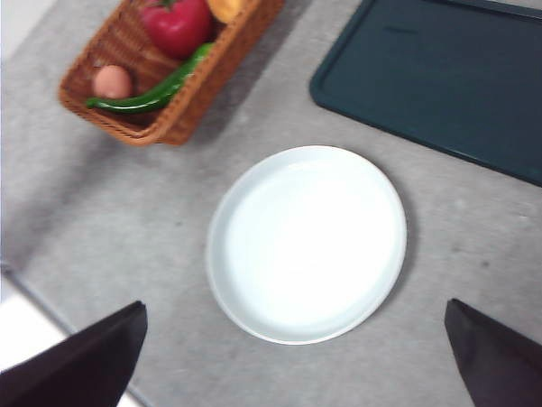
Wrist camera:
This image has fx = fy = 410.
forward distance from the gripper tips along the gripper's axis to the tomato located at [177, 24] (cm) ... 41.1
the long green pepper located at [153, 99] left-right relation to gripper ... left
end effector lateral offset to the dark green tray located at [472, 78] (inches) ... 6.6 to the right
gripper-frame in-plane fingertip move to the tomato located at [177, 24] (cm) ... 13.5 to the left; 10.6 up
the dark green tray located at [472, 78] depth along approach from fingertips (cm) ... 30.4
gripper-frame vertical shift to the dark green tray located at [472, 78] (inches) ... 2.1 up
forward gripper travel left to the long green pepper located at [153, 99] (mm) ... 353
